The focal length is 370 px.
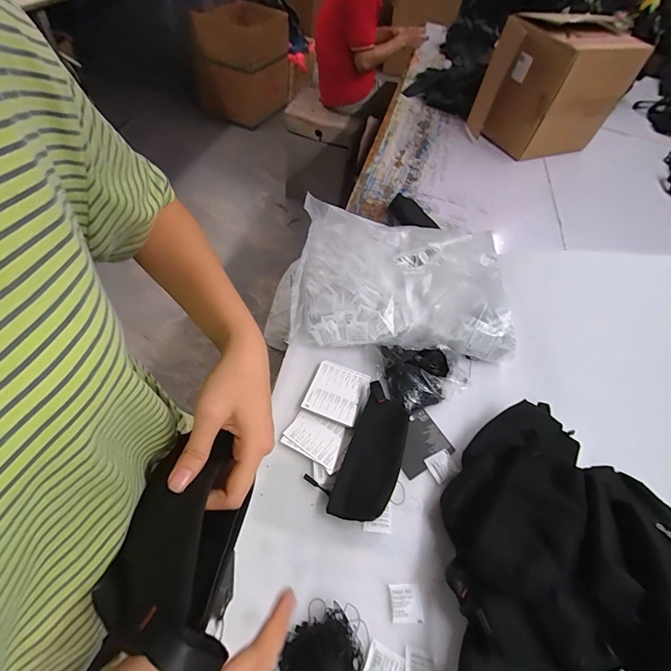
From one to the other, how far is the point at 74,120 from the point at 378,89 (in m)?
2.31

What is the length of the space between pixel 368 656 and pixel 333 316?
1.559ft

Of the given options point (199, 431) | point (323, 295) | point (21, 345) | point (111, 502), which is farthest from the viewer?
point (323, 295)

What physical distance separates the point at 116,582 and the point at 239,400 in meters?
0.13

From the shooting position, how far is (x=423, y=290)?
68.6 cm

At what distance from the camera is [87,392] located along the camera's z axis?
0.633 ft

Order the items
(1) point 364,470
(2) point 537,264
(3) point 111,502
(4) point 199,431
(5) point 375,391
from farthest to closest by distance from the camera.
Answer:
(2) point 537,264, (5) point 375,391, (1) point 364,470, (4) point 199,431, (3) point 111,502

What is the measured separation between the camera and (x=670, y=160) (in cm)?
174.0

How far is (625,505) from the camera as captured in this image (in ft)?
1.70

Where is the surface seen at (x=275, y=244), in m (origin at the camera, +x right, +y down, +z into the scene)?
(-0.342, -0.523, 2.134)

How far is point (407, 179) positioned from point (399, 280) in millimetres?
636

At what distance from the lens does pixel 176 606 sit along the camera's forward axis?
0.20m

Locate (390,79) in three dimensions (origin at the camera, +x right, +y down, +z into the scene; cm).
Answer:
(30.1, -140.7, 205.0)

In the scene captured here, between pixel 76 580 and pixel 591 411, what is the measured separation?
133.4 centimetres

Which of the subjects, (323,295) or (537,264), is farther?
(537,264)

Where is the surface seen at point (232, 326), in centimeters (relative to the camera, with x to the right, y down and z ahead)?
(-8.7, -0.7, 31.3)

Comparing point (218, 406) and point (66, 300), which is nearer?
point (66, 300)

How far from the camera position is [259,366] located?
0.31 metres

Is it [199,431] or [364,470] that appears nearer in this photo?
[199,431]

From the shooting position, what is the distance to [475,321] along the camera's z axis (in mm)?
703

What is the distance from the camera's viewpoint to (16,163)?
0.17 metres

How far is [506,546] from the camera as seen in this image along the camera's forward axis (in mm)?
435

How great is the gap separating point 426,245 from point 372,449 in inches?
17.04
